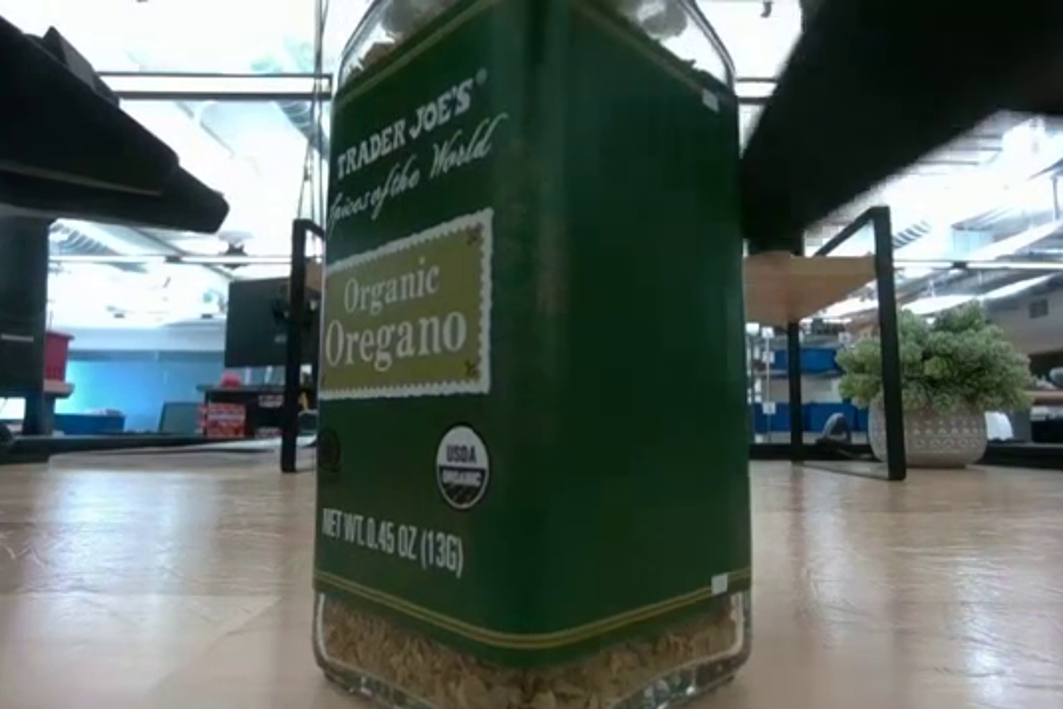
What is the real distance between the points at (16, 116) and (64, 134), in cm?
0.9
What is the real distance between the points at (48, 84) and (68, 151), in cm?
1.4
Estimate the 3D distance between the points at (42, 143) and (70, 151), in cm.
0.5
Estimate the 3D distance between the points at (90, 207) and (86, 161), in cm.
5.8
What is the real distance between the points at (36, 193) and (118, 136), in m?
0.071
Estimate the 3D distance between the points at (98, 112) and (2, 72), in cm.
1.8
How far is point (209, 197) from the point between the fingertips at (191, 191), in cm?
2.3
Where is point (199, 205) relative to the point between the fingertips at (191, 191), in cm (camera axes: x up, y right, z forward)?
0.1, -0.9, 2.1
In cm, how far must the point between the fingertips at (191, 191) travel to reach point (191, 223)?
2.3
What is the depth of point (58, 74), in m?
0.143
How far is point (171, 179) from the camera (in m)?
0.198
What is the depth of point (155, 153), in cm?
15.3
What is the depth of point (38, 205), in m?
0.194
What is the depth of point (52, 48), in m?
0.198
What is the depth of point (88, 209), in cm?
19.5
